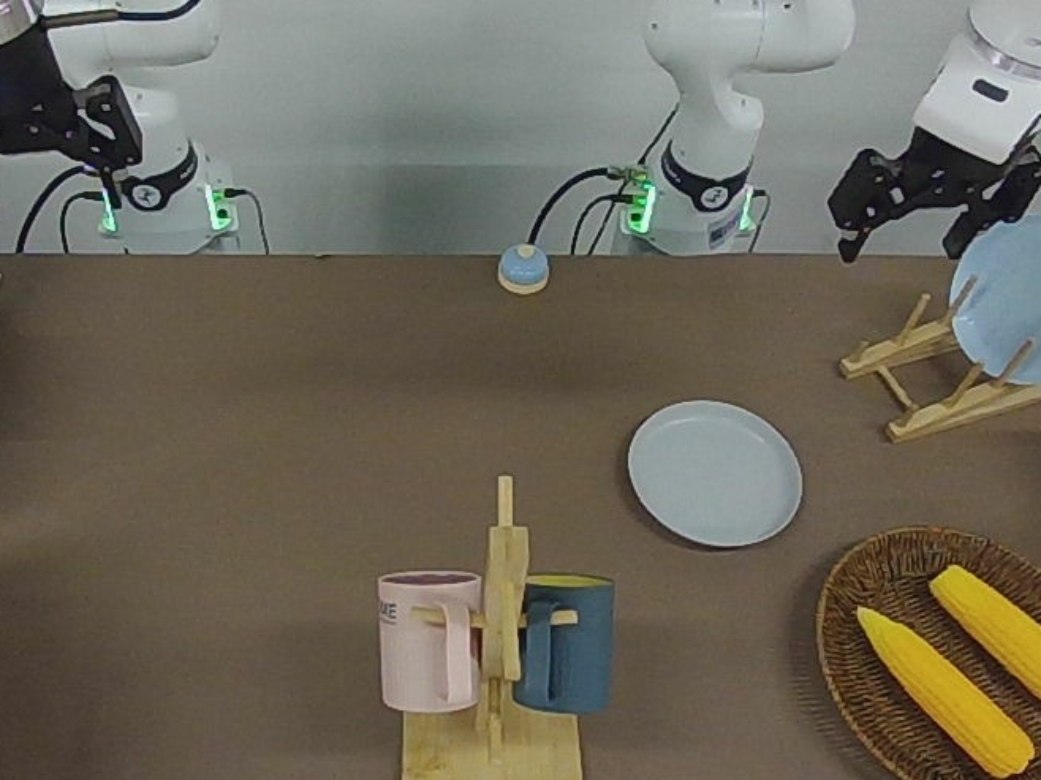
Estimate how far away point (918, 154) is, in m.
0.71
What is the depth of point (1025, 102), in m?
0.61
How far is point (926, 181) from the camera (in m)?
0.72
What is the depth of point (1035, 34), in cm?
59.4
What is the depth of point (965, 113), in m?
0.61
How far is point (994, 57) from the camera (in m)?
0.62
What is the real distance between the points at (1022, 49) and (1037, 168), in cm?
15.2
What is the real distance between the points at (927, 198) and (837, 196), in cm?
6.4
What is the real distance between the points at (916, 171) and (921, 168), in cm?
0.4
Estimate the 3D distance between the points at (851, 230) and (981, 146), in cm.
15.8
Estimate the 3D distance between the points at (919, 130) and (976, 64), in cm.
8.1
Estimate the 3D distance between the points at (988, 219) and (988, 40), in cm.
18.9
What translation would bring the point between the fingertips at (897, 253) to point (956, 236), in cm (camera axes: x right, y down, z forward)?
4.3, -1.2, -1.1
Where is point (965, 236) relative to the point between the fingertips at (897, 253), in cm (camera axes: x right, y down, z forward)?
4.4, -1.0, -2.4
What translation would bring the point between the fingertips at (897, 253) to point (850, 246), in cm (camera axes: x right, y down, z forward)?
-5.0, -0.2, -2.5
